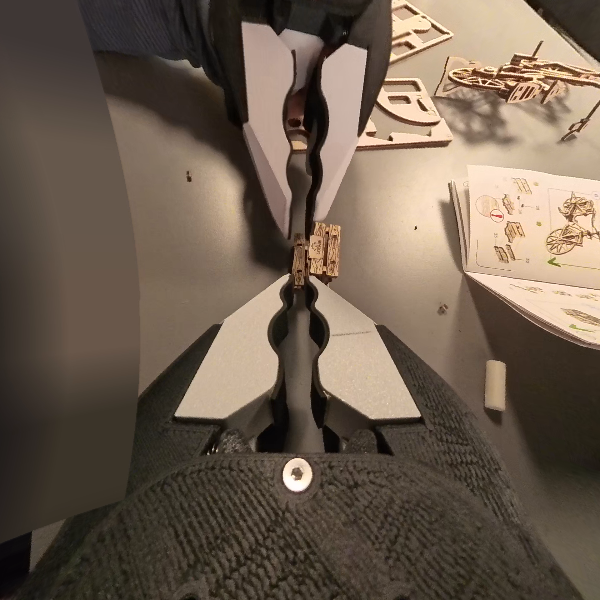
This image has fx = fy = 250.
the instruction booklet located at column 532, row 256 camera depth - 18 centimetres.
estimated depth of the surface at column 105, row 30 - 20 centimetres.
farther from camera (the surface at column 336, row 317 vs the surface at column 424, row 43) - The surface at column 424, row 43.
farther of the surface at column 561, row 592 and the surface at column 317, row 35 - The surface at column 317, row 35.
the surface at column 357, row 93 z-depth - 14 centimetres.
